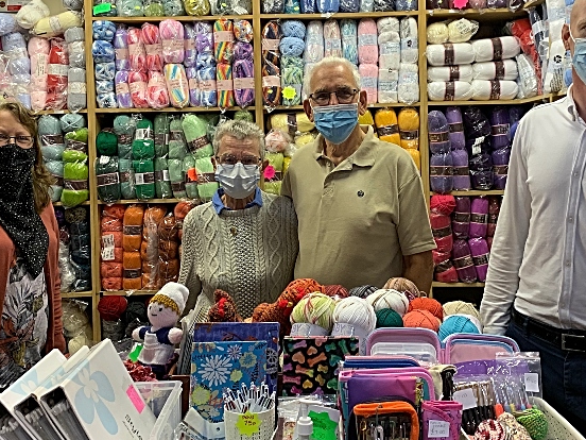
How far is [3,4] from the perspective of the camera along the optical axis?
167 inches

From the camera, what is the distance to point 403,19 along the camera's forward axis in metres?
3.84

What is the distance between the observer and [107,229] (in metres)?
3.95

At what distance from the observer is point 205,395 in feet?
4.89

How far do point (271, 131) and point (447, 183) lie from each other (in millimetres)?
996

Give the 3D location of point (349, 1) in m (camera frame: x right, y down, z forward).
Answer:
(0.31, -1.17, 3.82)

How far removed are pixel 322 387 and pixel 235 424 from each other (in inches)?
10.0

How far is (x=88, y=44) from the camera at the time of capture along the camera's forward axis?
12.6ft

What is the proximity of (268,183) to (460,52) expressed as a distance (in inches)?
48.9

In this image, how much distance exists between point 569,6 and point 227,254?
1.84 metres

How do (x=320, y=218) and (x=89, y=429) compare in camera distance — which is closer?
(x=89, y=429)

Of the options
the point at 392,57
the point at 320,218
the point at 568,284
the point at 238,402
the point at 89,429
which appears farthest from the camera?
the point at 392,57

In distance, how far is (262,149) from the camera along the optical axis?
2488 mm

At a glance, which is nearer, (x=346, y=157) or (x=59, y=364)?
(x=59, y=364)

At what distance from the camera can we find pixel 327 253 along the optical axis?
7.96 feet

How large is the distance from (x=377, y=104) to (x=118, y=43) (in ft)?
4.71

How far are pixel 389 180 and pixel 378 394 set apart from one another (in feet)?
4.35

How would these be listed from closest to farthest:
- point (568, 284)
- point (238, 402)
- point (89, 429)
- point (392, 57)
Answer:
point (89, 429), point (238, 402), point (568, 284), point (392, 57)

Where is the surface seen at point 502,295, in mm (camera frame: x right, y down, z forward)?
(584, 211, 1986)

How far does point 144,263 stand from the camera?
3.95 m

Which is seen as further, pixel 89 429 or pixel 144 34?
pixel 144 34

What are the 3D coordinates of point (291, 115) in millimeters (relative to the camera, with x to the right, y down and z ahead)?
(-9, -569, 3871)

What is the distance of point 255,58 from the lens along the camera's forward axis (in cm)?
382
